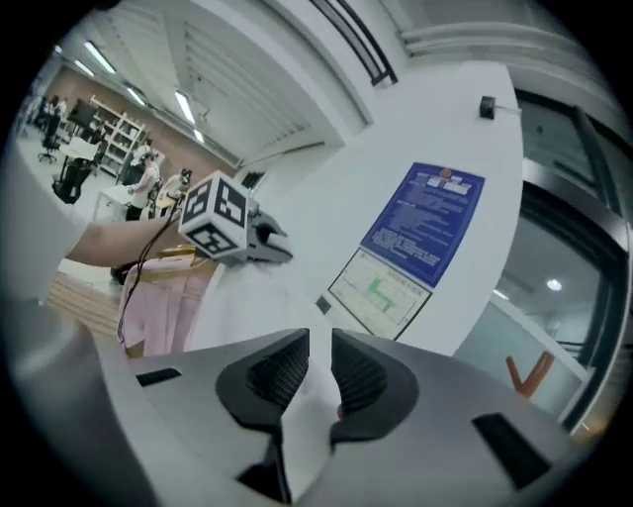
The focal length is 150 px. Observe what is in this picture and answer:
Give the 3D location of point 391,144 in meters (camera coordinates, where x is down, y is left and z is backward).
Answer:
(-0.625, -0.391, -0.674)

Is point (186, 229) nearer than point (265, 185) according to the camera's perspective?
Yes

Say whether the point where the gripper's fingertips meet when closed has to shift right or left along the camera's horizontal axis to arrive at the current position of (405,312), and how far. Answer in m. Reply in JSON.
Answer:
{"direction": "right", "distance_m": 0.247}

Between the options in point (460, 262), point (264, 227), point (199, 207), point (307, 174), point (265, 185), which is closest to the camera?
point (199, 207)

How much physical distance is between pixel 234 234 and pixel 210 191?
0.056 metres

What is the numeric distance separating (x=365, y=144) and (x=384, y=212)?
2.064 ft

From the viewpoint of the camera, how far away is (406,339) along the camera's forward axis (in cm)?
35.3

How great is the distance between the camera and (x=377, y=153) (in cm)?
71.2

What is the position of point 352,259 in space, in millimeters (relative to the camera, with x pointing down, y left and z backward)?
(14, -119, -557)

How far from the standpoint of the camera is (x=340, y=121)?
84.5 cm

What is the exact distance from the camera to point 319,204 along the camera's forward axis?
83.4 cm

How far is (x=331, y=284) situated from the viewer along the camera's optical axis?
0.572 m

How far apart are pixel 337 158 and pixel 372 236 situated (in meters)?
0.732

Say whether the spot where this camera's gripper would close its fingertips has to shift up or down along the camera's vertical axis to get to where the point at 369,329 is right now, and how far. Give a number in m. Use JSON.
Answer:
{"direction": "down", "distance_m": 0.173}

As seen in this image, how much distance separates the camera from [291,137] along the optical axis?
1642 mm

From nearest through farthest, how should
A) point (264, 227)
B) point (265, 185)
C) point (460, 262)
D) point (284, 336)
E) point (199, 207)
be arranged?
1. point (284, 336)
2. point (199, 207)
3. point (264, 227)
4. point (460, 262)
5. point (265, 185)

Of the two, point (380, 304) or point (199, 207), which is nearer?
point (199, 207)

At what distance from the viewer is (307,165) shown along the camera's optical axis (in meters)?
1.209

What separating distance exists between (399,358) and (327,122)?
1.239 meters

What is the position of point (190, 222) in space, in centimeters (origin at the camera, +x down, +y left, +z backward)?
(-3.7, 14.3, -13.1)

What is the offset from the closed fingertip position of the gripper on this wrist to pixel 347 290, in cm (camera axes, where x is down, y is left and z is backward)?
(7.0, -10.2, -41.6)

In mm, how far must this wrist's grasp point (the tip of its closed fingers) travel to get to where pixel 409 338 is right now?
391

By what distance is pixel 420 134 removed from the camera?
1.863 ft

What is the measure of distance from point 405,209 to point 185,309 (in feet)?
2.594

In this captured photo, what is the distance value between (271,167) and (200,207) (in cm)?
228.9

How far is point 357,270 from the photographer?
0.528 metres

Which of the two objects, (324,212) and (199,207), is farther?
(324,212)
